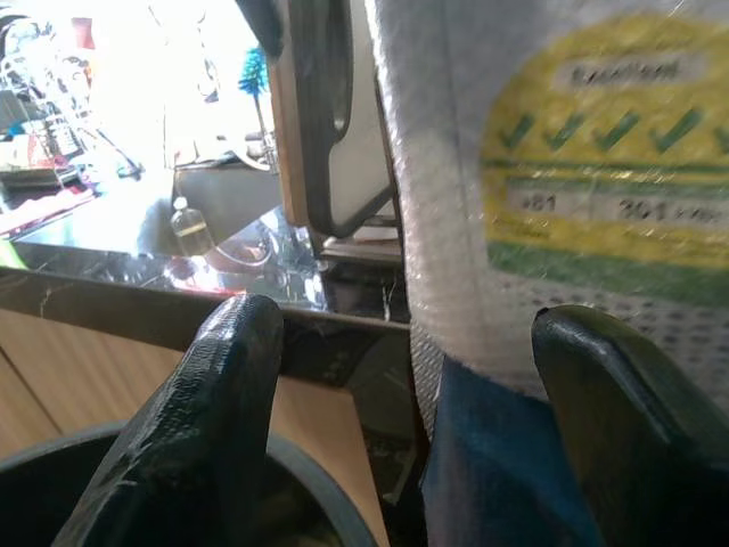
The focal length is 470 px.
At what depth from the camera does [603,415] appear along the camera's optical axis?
7.4cm

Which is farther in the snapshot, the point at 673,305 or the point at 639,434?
the point at 673,305

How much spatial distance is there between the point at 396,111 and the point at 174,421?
155 millimetres

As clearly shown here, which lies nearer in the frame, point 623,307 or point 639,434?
point 639,434

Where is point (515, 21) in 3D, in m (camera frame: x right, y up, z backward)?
(0.045, 0.078, -0.142)

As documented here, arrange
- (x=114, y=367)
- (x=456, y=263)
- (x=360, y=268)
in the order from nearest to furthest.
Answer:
(x=456, y=263) < (x=360, y=268) < (x=114, y=367)

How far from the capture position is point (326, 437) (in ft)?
1.87

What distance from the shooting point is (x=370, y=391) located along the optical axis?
1.568 ft

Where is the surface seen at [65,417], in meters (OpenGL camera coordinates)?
(-0.690, -0.328, -1.039)

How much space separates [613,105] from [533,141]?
26 mm

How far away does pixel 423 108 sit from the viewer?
0.574 ft

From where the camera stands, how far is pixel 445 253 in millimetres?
208

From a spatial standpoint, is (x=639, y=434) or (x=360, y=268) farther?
(x=360, y=268)

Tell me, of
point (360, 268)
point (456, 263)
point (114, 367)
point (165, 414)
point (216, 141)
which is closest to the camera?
point (165, 414)

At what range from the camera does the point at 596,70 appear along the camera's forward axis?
134 millimetres

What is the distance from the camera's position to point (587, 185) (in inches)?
6.01

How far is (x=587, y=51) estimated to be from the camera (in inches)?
5.25

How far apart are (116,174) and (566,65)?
134.6 centimetres

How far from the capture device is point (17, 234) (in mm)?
933

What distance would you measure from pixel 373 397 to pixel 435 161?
344mm

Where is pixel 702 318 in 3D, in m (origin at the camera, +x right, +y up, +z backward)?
(0.112, -0.015, -0.153)

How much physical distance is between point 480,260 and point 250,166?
37.28 inches

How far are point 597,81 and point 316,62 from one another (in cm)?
22.1
